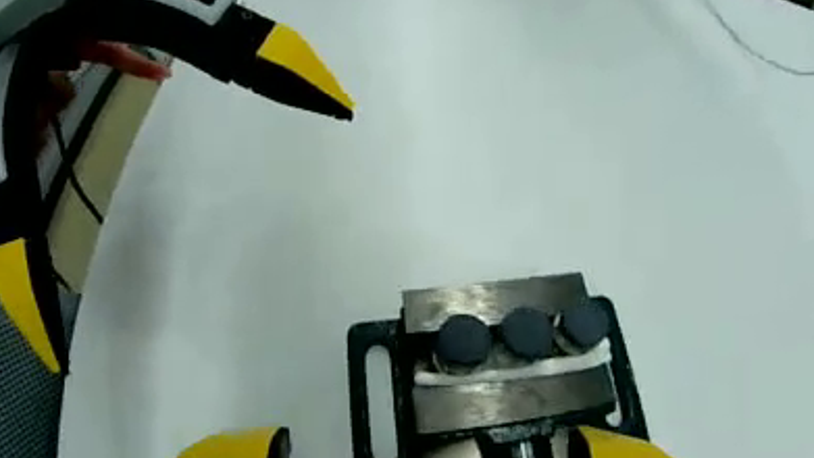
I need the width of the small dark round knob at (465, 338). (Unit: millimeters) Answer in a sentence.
To fit around the small dark round knob at (465, 338), the fingers should spread 19 mm.

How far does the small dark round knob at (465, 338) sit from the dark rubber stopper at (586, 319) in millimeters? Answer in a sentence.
The straight-line distance between the dark rubber stopper at (586, 319) and the small dark round knob at (465, 338) is 45 mm.

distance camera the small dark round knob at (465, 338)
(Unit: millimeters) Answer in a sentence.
From where the picture was taken, the small dark round knob at (465, 338) is about 147 mm away.

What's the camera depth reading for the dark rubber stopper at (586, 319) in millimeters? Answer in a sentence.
The depth at the dark rubber stopper at (586, 319) is 149 mm.

